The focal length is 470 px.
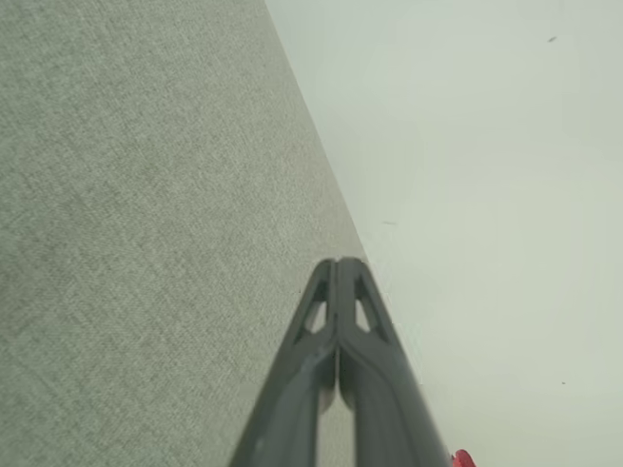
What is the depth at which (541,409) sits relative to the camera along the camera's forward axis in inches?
30.99

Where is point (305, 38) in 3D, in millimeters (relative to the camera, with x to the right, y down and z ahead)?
(-6, -236, 568)

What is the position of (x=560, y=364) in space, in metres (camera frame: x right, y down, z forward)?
(0.419, 0.220, 0.735)

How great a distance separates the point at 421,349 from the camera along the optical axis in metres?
0.767

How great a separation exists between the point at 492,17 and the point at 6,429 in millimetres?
582

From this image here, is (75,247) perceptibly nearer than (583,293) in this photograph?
Yes

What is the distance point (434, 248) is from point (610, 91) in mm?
297

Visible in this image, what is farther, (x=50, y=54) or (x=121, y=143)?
(x=121, y=143)

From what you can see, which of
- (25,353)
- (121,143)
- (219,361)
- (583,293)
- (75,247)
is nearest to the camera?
(25,353)

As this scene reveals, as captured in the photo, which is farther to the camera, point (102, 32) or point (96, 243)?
point (102, 32)

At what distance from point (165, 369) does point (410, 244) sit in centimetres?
52.8

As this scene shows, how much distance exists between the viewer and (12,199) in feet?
0.508

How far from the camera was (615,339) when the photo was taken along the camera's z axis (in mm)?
695

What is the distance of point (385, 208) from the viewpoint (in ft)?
2.165

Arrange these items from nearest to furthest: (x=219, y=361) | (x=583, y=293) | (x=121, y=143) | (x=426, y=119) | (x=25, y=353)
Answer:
(x=25, y=353) < (x=121, y=143) < (x=219, y=361) < (x=426, y=119) < (x=583, y=293)

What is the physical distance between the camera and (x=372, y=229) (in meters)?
0.678

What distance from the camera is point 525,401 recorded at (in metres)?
0.785

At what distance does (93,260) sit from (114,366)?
0.042m

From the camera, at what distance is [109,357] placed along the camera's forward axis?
17.6 cm

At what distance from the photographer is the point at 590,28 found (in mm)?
517

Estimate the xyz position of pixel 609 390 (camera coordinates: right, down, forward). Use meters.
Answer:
(0.514, 0.270, 0.743)

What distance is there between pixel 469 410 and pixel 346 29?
2.223ft

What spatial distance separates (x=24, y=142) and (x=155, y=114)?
0.071 meters
